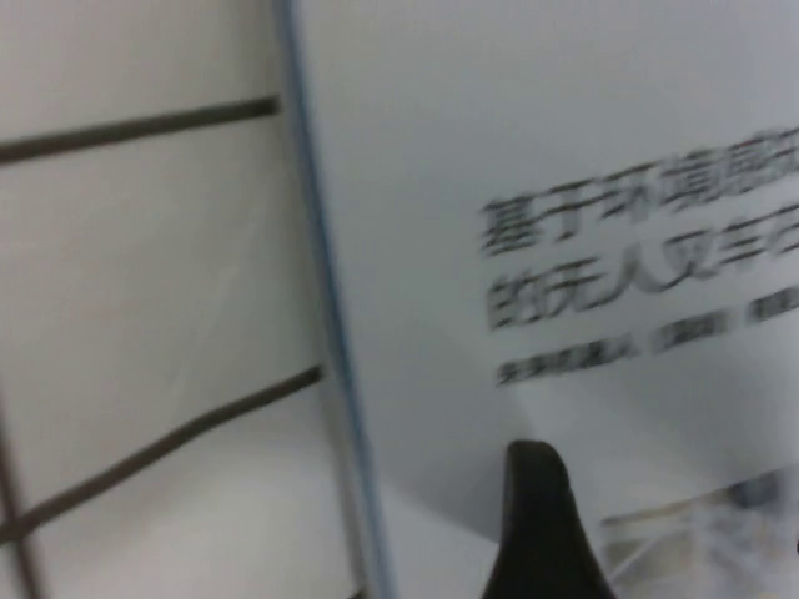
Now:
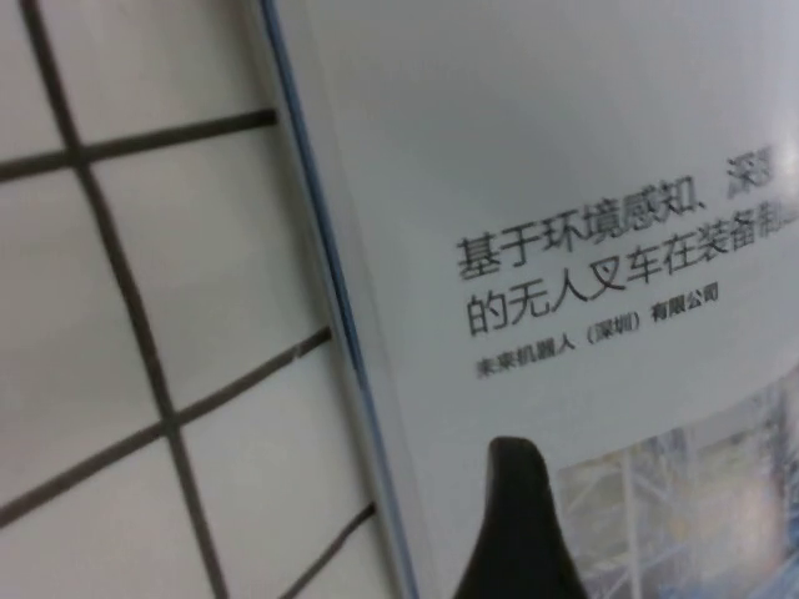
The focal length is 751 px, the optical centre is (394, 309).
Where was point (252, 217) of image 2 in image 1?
out of view
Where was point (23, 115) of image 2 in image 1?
out of view
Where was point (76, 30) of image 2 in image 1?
out of view
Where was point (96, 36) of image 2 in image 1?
out of view
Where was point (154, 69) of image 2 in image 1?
out of view
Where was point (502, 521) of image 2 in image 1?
on the gripper
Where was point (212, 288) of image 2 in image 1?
out of view
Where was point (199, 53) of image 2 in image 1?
out of view
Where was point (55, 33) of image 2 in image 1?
out of view
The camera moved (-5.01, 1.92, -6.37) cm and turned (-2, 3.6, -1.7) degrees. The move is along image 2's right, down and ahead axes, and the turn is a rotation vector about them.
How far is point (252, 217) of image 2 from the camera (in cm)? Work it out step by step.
Match in image 1: out of view, so can't triangulate
Estimated depth ≈ 15.5 cm
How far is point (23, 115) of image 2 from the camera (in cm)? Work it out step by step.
Match in image 1: out of view, so can't triangulate
Estimated depth ≈ 11.6 cm
